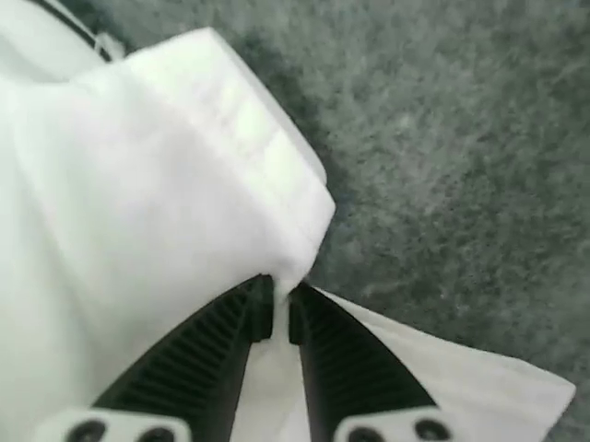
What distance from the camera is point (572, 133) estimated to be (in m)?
0.103

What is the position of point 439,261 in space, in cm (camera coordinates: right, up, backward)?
(3.9, -1.2, -11.9)

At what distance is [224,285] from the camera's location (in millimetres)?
136

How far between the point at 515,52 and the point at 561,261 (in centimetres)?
6.0

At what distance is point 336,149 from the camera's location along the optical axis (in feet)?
0.346

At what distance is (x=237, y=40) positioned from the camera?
0.313 feet

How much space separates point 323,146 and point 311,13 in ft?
0.099

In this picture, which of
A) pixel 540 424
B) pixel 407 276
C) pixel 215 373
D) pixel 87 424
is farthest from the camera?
pixel 540 424

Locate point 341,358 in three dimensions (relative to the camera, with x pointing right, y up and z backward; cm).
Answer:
(0.9, -3.2, -9.6)

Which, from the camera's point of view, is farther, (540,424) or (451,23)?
(540,424)

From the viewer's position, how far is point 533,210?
112mm

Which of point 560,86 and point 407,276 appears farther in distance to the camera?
point 407,276

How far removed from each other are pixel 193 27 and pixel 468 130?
70 millimetres

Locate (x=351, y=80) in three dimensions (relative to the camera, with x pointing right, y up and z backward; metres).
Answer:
(0.011, 0.033, -0.099)

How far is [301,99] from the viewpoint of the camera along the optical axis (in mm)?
100

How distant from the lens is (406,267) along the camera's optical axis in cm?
12.0

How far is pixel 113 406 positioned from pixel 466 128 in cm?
9.8

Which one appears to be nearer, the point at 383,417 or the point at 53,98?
the point at 383,417

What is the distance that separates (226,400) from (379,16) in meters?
0.091

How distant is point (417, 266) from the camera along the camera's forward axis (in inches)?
4.70

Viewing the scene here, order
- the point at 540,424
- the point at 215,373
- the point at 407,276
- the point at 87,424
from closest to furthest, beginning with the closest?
the point at 87,424
the point at 215,373
the point at 407,276
the point at 540,424

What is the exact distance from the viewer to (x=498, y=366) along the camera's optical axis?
134 mm

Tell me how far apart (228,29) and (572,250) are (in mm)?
108
